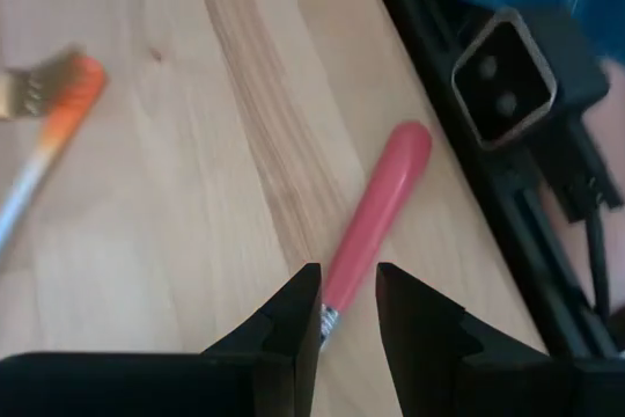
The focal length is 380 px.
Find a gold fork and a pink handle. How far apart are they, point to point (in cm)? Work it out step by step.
Gold fork: pixel (16, 93), depth ≈ 16.3 cm
Pink handle: pixel (399, 167), depth ≈ 17.0 cm
Difference across the image ≈ 17.2 cm
Depth difference = 17.0 - 16.3 = 0.7 cm
Straight-line distance = sqrt(difference across the image^2 + depth difference^2) = sqrt(17.2^2 + 0.7^2) = 17.2 cm
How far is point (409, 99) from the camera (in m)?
0.189
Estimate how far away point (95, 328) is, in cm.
14.0
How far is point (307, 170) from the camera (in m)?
0.170
